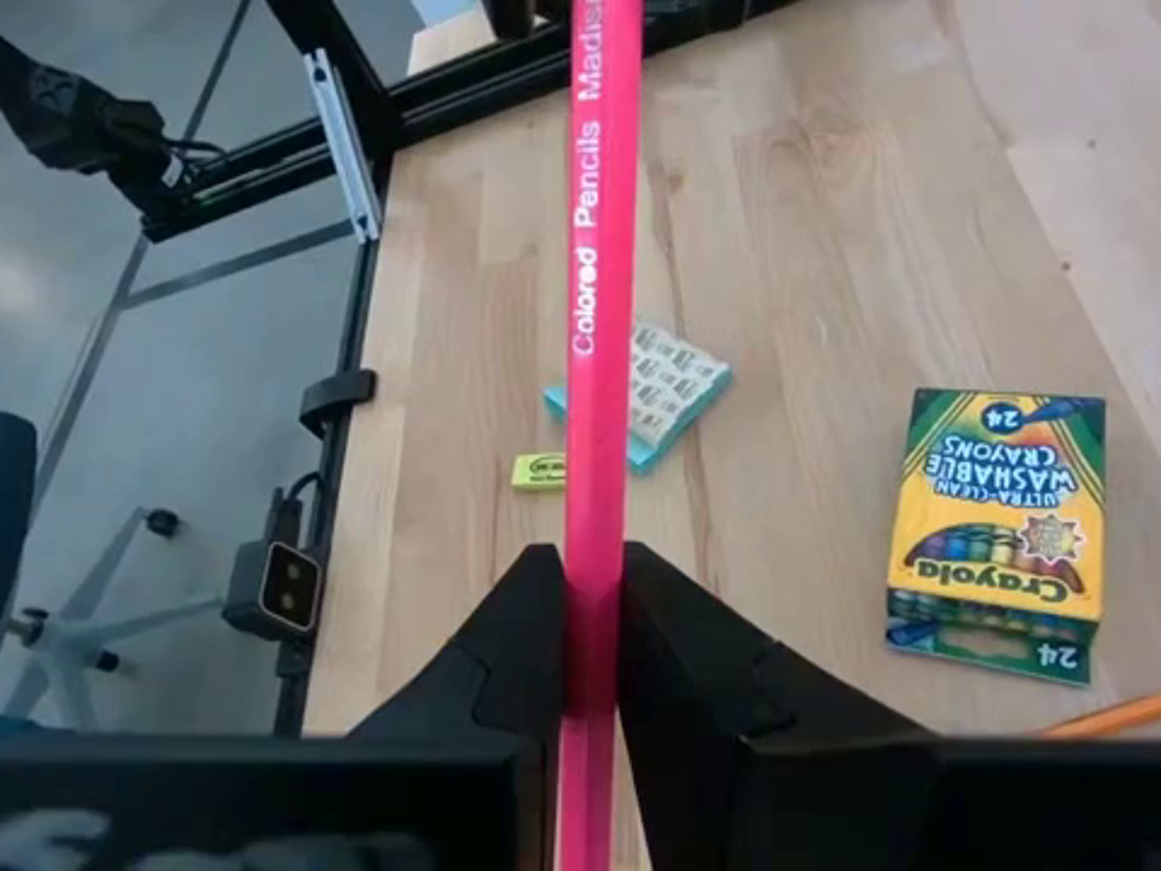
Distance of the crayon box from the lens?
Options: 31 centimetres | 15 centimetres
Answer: 31 centimetres
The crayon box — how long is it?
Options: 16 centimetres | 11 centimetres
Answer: 11 centimetres
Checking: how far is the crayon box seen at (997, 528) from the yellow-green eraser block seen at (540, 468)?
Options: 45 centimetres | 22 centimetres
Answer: 22 centimetres
